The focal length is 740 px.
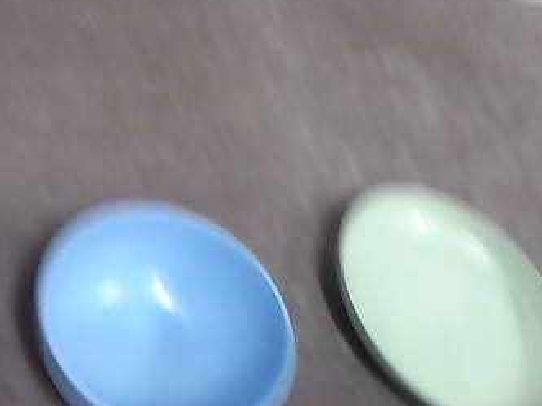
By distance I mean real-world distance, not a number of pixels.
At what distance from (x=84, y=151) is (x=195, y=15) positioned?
205 millimetres

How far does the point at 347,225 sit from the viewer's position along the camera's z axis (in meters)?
0.52

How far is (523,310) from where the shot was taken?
1.912 feet

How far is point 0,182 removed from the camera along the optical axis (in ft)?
1.42

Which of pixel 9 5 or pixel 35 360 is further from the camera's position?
pixel 9 5

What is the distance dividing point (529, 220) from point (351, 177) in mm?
197

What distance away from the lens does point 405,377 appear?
46.4 centimetres

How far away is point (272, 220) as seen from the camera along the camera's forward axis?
52.6 centimetres

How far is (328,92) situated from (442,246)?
0.17 meters

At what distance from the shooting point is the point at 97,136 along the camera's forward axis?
492 mm

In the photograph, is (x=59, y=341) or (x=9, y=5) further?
(x=9, y=5)

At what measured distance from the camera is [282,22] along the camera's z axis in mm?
695

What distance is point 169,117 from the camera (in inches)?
21.21

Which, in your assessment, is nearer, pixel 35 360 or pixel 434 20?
pixel 35 360

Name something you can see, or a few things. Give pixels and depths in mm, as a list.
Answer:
- green plate (457, 308): 559 mm
- blue bowl (166, 321): 412 mm

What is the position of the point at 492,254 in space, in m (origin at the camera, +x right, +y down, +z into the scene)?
(0.175, 0.042, 0.604)

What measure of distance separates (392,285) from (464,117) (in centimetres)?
27.6

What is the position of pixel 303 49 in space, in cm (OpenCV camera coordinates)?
(2.9, -13.6, 68.3)
